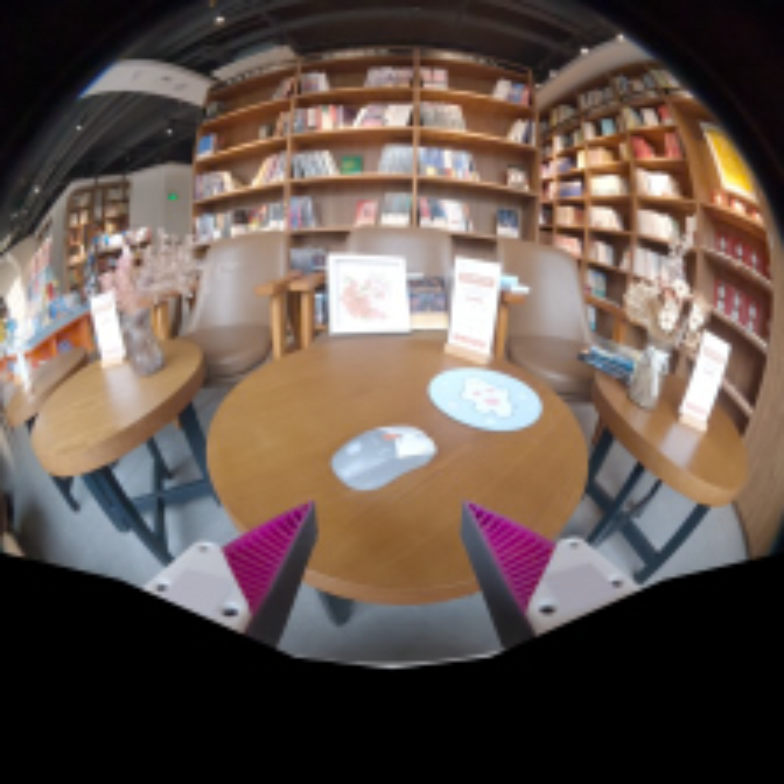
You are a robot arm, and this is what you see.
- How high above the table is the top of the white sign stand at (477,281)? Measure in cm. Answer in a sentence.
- Measured up from the table, the highest point of the white sign stand at (477,281) is at 19.9 centimetres.
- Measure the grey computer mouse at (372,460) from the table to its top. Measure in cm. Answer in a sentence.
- The grey computer mouse at (372,460) stands 3.5 centimetres high.
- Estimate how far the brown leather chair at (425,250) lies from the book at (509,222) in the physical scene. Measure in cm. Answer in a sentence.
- Measured in 3D, the distance from the book at (509,222) to the brown leather chair at (425,250) is 117.5 centimetres.
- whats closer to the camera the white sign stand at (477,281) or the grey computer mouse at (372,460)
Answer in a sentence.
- Of the grey computer mouse at (372,460) and the white sign stand at (477,281), the one nearer the lens is the grey computer mouse.
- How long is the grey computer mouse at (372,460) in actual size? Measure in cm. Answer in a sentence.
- The overall length of the grey computer mouse at (372,460) works out to 10.9 centimetres.
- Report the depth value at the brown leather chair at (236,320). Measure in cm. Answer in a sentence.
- The z-distance from the camera to the brown leather chair at (236,320) is 117.5 centimetres.
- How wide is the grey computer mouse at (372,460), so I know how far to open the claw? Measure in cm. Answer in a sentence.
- The estimated width of the grey computer mouse at (372,460) is 6.1 centimetres.
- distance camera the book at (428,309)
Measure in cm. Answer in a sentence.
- The range from the camera to the book at (428,309) is 110.9 centimetres.
